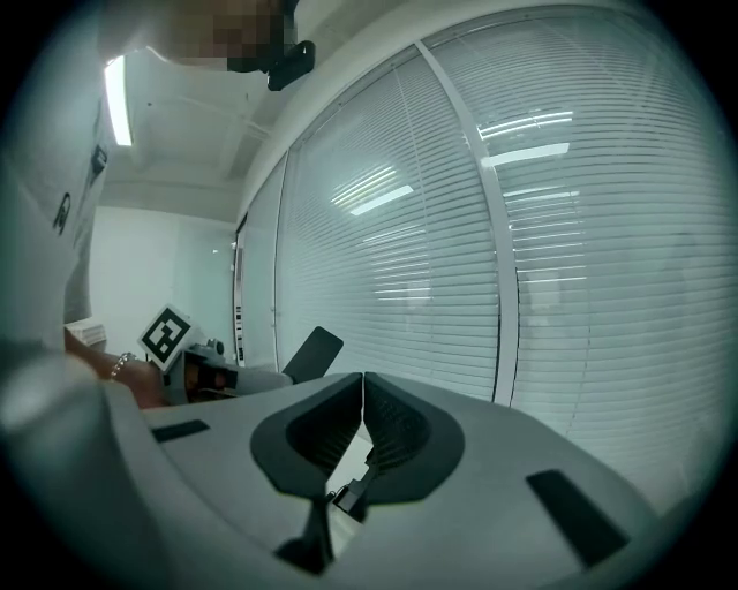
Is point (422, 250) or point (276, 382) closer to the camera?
point (276, 382)

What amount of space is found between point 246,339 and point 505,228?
6.735 feet

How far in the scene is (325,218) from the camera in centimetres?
68.7

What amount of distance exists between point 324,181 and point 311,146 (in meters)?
0.404

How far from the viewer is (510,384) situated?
0.249 m

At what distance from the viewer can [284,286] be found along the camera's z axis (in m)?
0.906

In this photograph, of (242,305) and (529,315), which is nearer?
(529,315)

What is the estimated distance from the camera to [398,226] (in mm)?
471

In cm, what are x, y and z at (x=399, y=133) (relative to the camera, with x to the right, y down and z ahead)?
(10.0, -53.9, 46.2)

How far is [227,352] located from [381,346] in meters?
2.984

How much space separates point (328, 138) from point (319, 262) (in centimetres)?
69.0

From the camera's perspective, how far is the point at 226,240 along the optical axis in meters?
2.279

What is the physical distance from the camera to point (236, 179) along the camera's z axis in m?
2.331

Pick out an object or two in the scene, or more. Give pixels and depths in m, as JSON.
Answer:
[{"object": "handset", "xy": [314, 350], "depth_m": 0.220}]

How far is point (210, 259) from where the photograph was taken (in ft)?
6.904

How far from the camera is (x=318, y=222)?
0.718m

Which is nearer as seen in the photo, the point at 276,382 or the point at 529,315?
the point at 276,382

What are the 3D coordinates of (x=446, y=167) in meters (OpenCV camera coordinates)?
(0.199, -0.324, 0.374)
